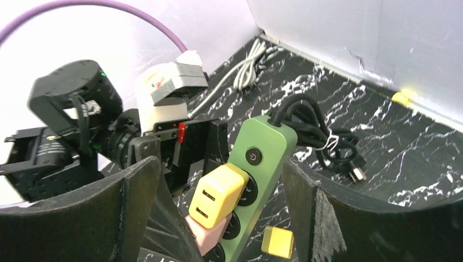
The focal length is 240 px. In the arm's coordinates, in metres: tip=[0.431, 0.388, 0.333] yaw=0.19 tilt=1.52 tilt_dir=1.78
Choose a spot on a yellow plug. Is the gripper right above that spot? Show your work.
Yellow plug: at (220, 186)
Spot straight below the gripper: (305, 249)
Offset right in the image ≈ -0.018 m
Offset up in the image ≈ 0.001 m
Image right, in the arm's axes = (cos(yaw), sin(yaw)) = (cos(0.19), sin(0.19)) = (0.982, 0.189)
Image up, in the arm's axes = (-sin(yaw), cos(yaw)) = (-0.189, 0.982)
Move = offset right × image right + offset up × image up = -0.018 × (0.982, 0.189) + 0.001 × (-0.189, 0.982) = (-0.018, -0.002) m
Target = tip + move = (0.431, 0.388) + (-0.018, -0.002) = (0.413, 0.386) m
Length of the move = √((-0.018)² + (-0.002)²) = 0.018 m
Lined up (within 0.02 m)? 0.018 < 0.02, so yes
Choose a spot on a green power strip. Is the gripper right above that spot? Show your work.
Green power strip: at (264, 146)
Spot straight below the gripper: (305, 249)
Offset right in the image ≈ 0.017 m (measured parallel to the ground, though from here the point appears left of the landing spot)
Offset up in the image ≈ 0.039 m
Image right, in the arm's axes = (cos(yaw), sin(yaw)) = (cos(0.19), sin(0.19)) = (0.982, 0.189)
Image up, in the arm's axes = (-sin(yaw), cos(yaw)) = (-0.189, 0.982)
Move = offset right × image right + offset up × image up = 0.017 × (0.982, 0.189) + 0.039 × (-0.189, 0.982) = (0.009, 0.042) m
Target = tip + move = (0.431, 0.388) + (0.009, 0.042) = (0.440, 0.430) m
Length of the move = √(0.009² + 0.042²) = 0.043 m
Lined up (within 0.02 m)? 0.043 ≥ 0.02, so no
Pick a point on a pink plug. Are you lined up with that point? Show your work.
Pink plug: at (208, 237)
Spot straight below the gripper: (305, 249)
Offset right in the image ≈ -0.045 m
Offset up in the image ≈ -0.026 m (measured parallel to the ground, though from here the point appears above the landing spot)
Image right, in the arm's axes = (cos(yaw), sin(yaw)) = (cos(0.19), sin(0.19)) = (0.982, 0.189)
Image up, in the arm's axes = (-sin(yaw), cos(yaw)) = (-0.189, 0.982)
Move = offset right × image right + offset up × image up = -0.045 × (0.982, 0.189) + (-0.026) × (-0.189, 0.982) = (-0.039, -0.034) m
Target = tip + move = (0.431, 0.388) + (-0.039, -0.034) = (0.392, 0.354) m
Length of the move = √((-0.039)² + (-0.034)²) = 0.052 m
Lined up (within 0.02 m)? 0.052 ≥ 0.02, so no
